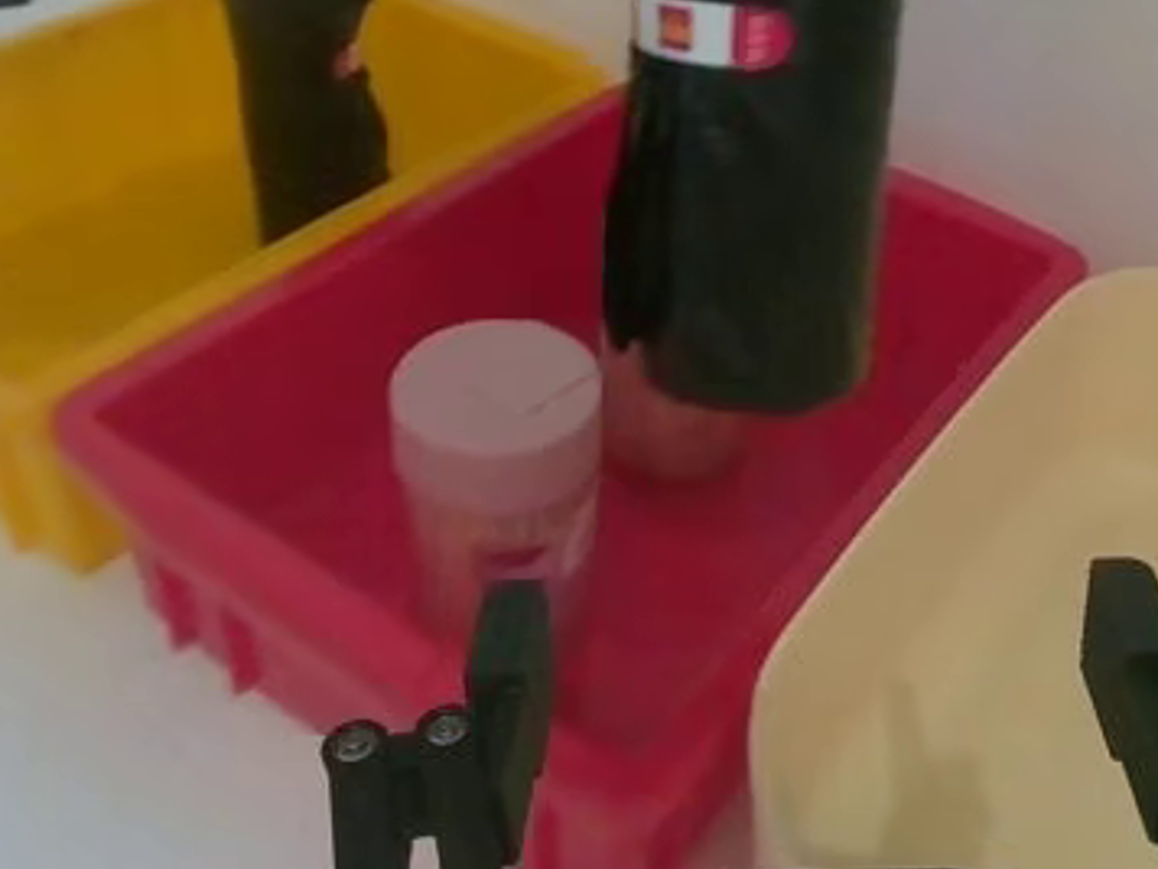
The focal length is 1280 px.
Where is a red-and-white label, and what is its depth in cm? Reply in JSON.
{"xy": [704, 34], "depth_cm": 22.8}
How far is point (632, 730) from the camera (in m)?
0.334
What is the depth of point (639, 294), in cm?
26.4
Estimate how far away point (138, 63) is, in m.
0.487
